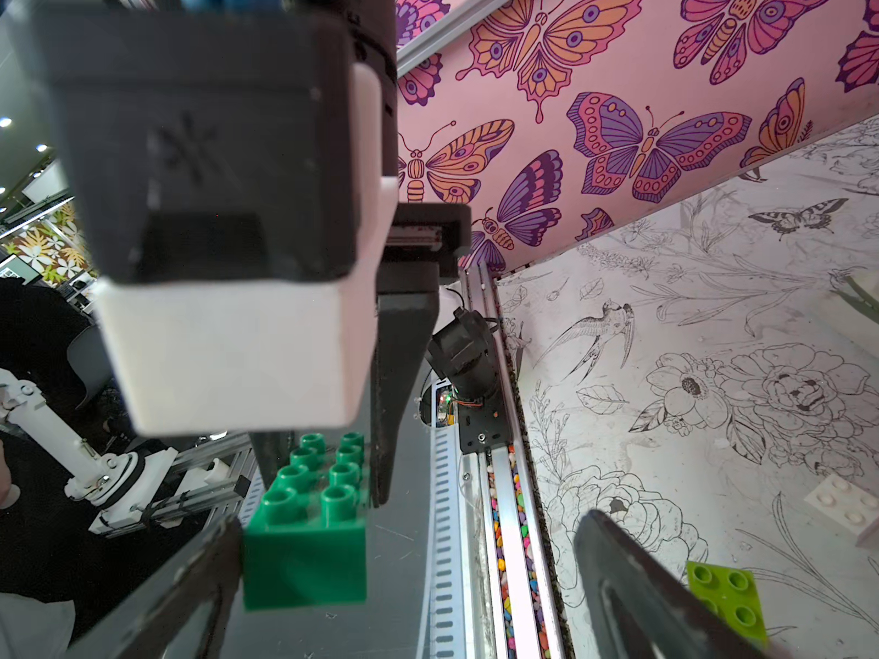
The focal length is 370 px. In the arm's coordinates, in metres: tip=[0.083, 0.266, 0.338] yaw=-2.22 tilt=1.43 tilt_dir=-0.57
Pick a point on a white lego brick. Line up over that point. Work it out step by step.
White lego brick: at (837, 497)
Going straight down, the gripper lands: below the image
Gap right in the image ≈ 0.200 m
Gap up in the image ≈ 0.113 m
Image right, in the arm's axes = (cos(yaw), sin(yaw)) = (cos(-2.22), sin(-2.22)) = (-0.605, -0.797)
Image up, in the arm's axes = (-sin(yaw), cos(yaw)) = (0.797, -0.605)
Move = gap right * image right + gap up * image up = 0.200 * (-0.605, -0.797) + 0.113 * (0.797, -0.605) = (-0.031, -0.228) m
New position = tip + move = (0.083, 0.266) + (-0.031, -0.228) = (0.052, 0.038) m
Distance to move = sqrt((-0.031)^2 + (-0.228)^2) = 0.230 m
Lined up already (within 0.02 m)? 0.230 >= 0.02, so no
